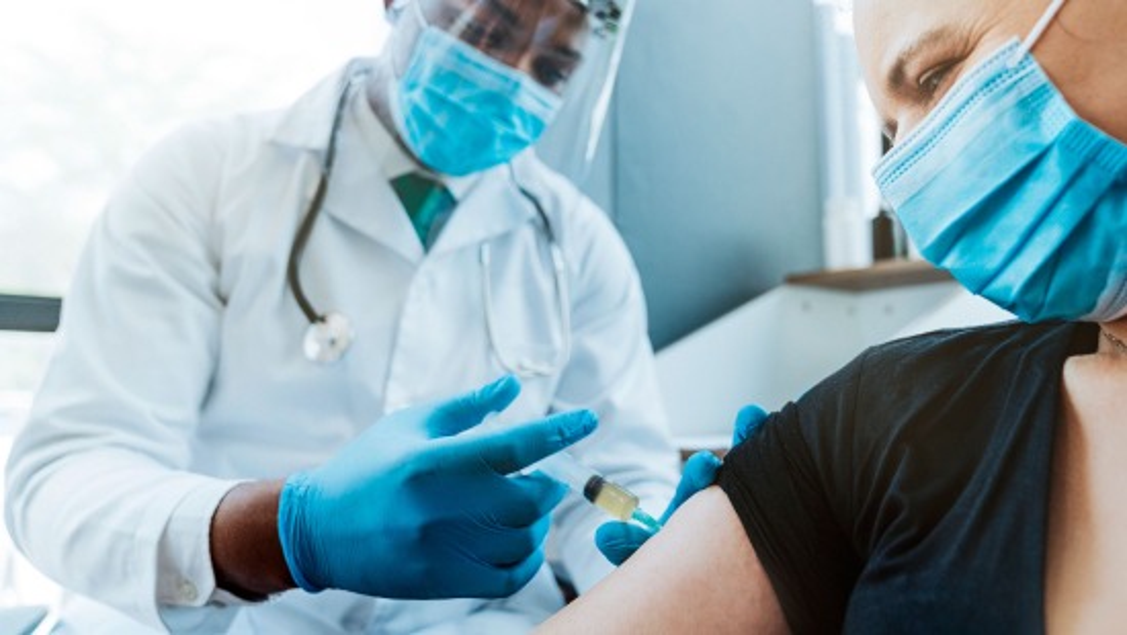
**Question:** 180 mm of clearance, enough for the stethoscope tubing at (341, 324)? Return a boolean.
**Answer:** False

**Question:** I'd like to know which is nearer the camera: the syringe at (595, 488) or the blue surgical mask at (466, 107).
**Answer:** syringe

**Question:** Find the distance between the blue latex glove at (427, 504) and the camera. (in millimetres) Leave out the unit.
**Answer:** 808

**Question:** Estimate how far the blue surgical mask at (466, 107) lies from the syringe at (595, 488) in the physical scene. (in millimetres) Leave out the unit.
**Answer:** 384

